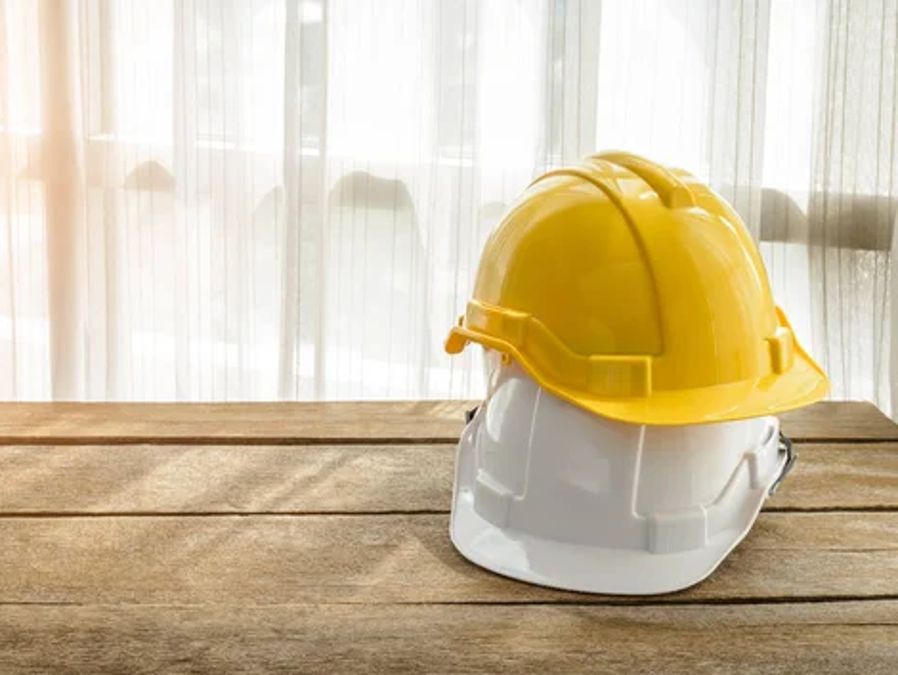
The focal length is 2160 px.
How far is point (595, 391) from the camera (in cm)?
146.2
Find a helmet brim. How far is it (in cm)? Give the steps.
Pixel: (589, 559)
Opposite edges: (451, 536), (726, 555)
Size in the image = √((726 − 451)² + (555 − 536)²) = 276 px
Physical size ≈ 18.9 cm
Depth = focal length × physical size ÷ size in the image = 2160 × 18.9 ÷ 276 = 147.9 cm
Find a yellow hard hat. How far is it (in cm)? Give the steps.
Pixel: (637, 301)
Opposite edges: (491, 236), (828, 385)
Size in the image = √((828 − 491)² + (385 − 236)²) = 368 px
Physical size ≈ 25.0 cm
Depth = focal length × physical size ÷ size in the image = 2160 × 25.0 ÷ 368 = 146.7 cm
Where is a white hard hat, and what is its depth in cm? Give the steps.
Pixel: (604, 492)
Opposite edges: (455, 484), (765, 500)
Size in the image = √((765 − 455)² + (500 − 484)²) = 310 px
Physical size ≈ 21.4 cm
Depth = focal length × physical size ÷ size in the image = 2160 × 21.4 ÷ 310 = 149.1 cm
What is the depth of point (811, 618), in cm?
141.3
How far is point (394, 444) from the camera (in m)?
1.810
